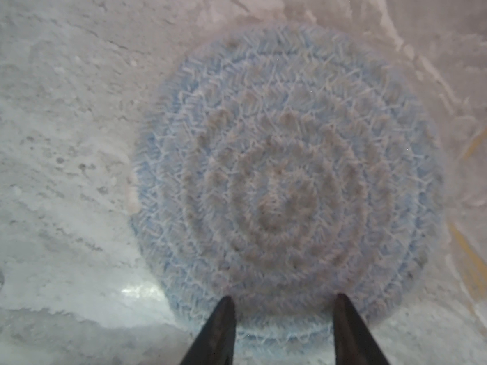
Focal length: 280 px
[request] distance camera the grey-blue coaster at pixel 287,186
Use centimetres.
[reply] 9.2cm
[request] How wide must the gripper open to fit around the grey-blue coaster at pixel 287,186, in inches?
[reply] 4.1in
